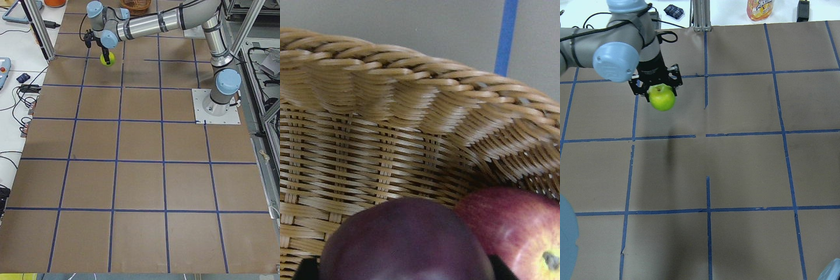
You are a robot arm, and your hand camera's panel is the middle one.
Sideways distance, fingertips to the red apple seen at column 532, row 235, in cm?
6.8 to the right
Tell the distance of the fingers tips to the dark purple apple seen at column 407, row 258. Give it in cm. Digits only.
5.1
